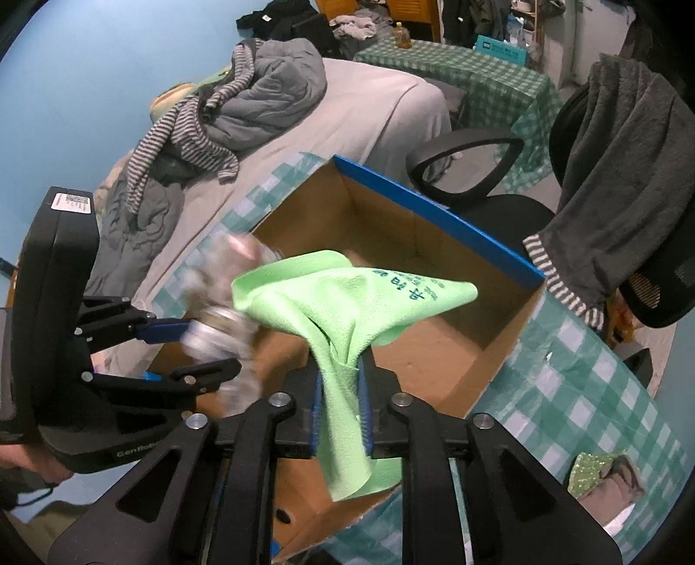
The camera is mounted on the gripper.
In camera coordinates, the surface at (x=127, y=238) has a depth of 0.886 m.
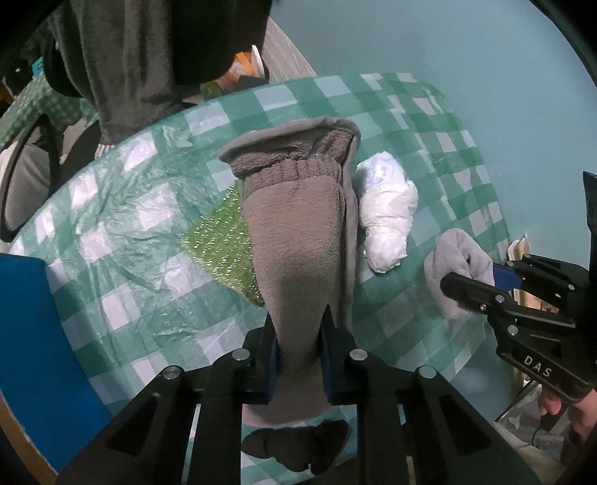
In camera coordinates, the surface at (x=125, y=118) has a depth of 0.319 m.
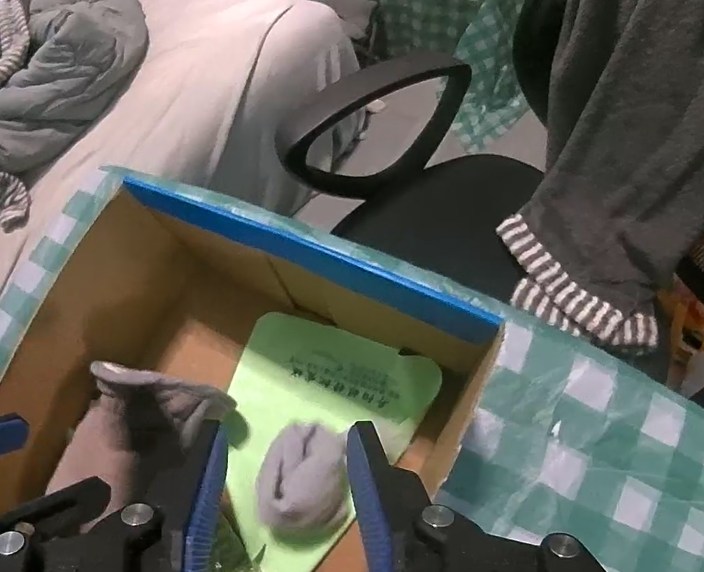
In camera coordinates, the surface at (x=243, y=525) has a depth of 0.238 m.
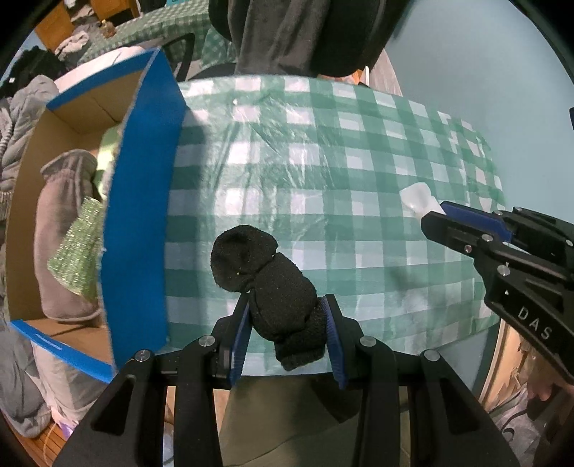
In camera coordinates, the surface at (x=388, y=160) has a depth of 0.255 m.
